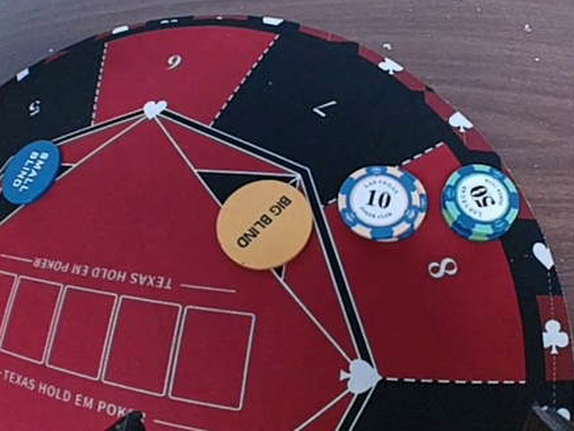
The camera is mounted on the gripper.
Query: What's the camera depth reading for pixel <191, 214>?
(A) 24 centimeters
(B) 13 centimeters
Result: A
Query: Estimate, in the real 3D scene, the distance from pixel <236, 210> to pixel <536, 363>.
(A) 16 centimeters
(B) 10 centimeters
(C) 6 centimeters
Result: A
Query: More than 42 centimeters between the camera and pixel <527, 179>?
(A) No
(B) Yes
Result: A
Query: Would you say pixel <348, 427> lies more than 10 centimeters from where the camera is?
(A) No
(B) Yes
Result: B
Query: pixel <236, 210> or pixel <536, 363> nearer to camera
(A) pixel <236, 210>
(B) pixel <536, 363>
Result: B
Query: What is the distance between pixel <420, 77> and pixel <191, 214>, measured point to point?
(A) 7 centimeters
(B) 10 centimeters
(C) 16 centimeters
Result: C
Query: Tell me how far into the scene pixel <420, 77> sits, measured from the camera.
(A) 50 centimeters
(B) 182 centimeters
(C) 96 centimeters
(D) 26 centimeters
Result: D
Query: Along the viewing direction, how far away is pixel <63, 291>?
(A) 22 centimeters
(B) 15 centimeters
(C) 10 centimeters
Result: A
